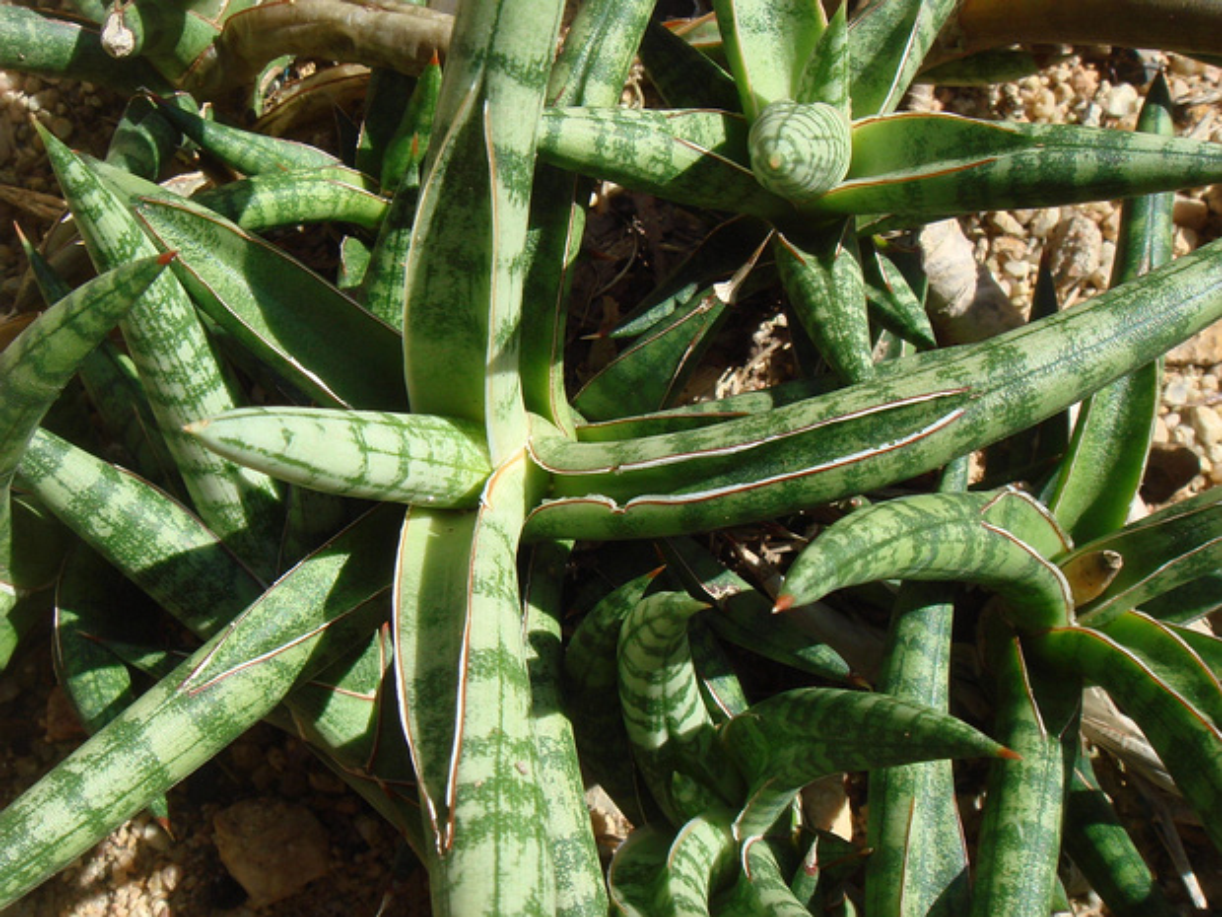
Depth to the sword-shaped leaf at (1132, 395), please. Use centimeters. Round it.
64 cm
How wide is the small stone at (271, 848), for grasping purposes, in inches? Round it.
2 in
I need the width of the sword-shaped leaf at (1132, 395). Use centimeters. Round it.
3 cm
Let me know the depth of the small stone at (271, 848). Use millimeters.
670 mm
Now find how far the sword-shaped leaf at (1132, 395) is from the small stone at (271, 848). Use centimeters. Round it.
40 cm
